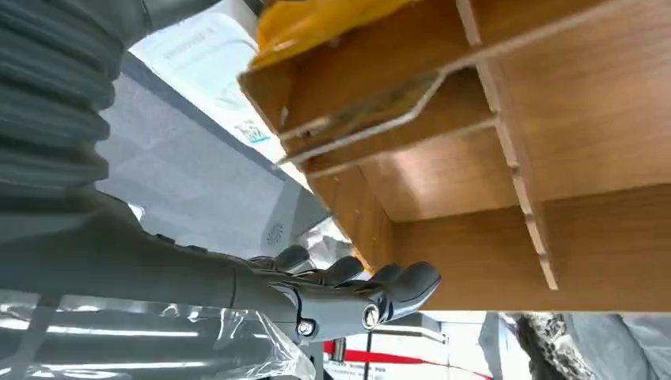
1. depth of the surface at (634, 35)
A rough figure will do. Tell me briefly.
Roughly 131 mm from the viewpoint.
2. Estimate the distance between the camera and the surface at (590, 71). A rough figure will do. Tell me briefly.
Roughly 144 mm from the viewpoint.
3. Please identify which of the box wall at (475, 262) and the surface at (540, 146) is nearest the camera. Answer in a sentence.
It's the surface at (540, 146).
4. How far would I have to move to get from the surface at (403, 228) to the box wall at (475, 262) in a straight line? A rough figure will do. Tell me briefly.
Roughly 56 mm.
5. Depth to the surface at (490, 223), please. A rough figure will do. Answer in a sentence.
It's 210 mm away.
6. What's the additional depth of the surface at (403, 228) compared with the surface at (447, 106)? A rough figure will do. Answer in a sentence.
The surface at (403, 228) sits 102 mm further back.
